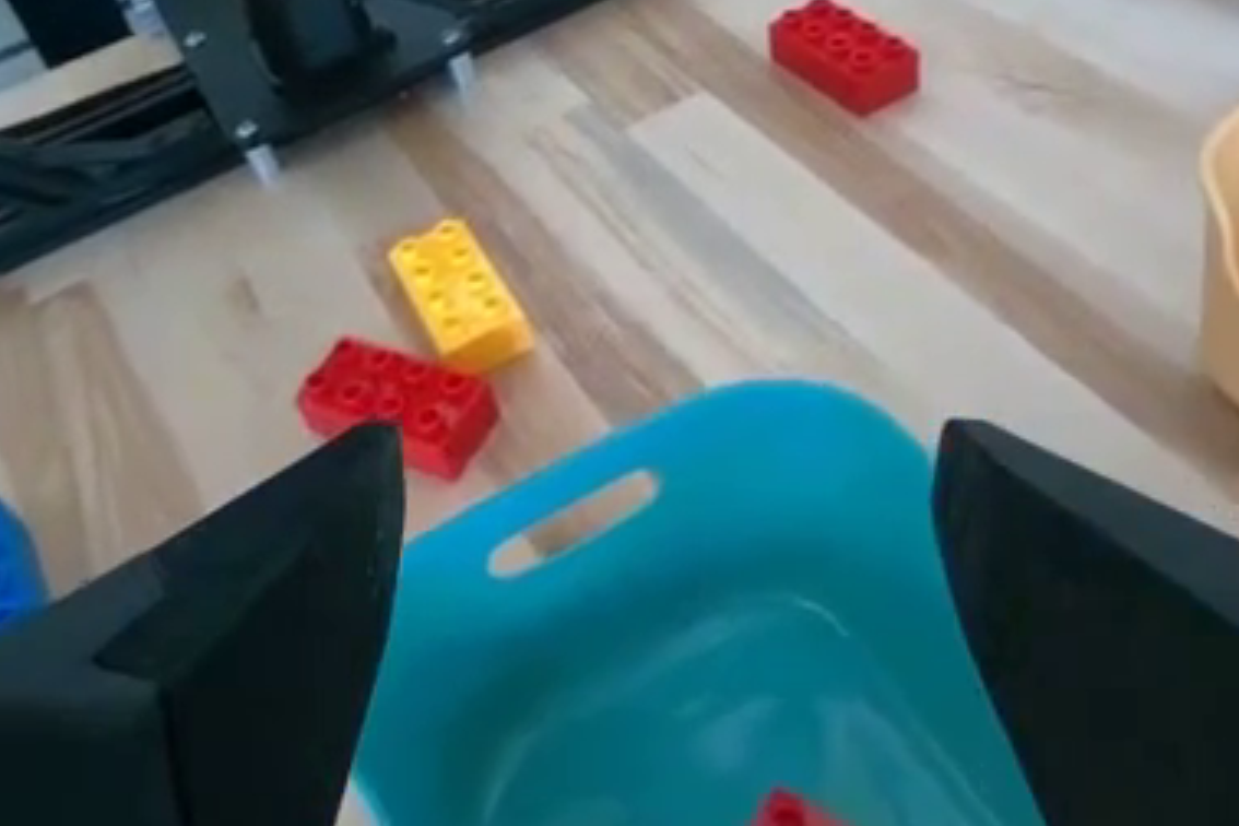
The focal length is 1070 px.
> I need the width of the yellow block at (463,299). In millimetres, please. Roughly is fine.
I'd put it at 32 mm.
> how far away is the yellow block at (463,299) from the camera in this shot
In millimetres, please. Roughly is fine.
388 mm or so.
> Is the teal bin or is the red block at (368,385) the farther one from the camera?
The red block is more distant.
